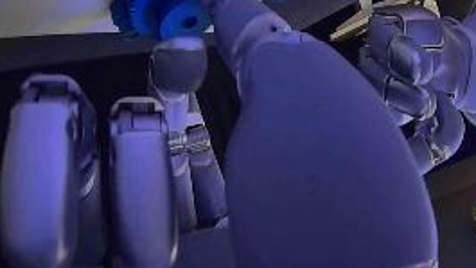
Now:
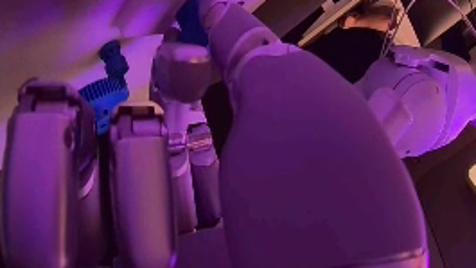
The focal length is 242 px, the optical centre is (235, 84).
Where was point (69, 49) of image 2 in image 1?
out of view
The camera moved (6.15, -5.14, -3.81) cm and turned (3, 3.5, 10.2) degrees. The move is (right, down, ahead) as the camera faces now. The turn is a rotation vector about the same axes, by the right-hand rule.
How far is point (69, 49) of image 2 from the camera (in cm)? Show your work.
Match in image 1: out of view, so can't triangulate
Estimated depth ≈ 10.3 cm
